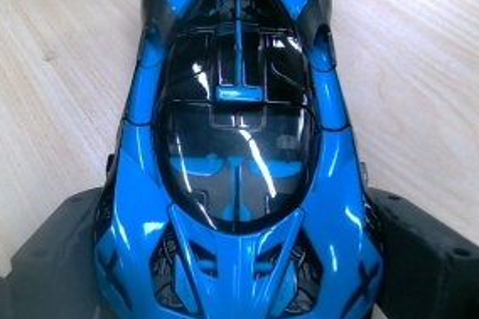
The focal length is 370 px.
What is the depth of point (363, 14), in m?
0.161
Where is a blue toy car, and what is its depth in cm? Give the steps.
Location: (238, 262)
Endpoints: (105, 189), (365, 189)
Size in pixels = 365 - 105 = 260 px
True size ≈ 5.5 cm
Depth = focal length × true size / size in pixels = 370 × 5.5 / 260 = 7.8 cm
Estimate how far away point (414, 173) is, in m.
0.120
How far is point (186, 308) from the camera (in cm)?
8.1
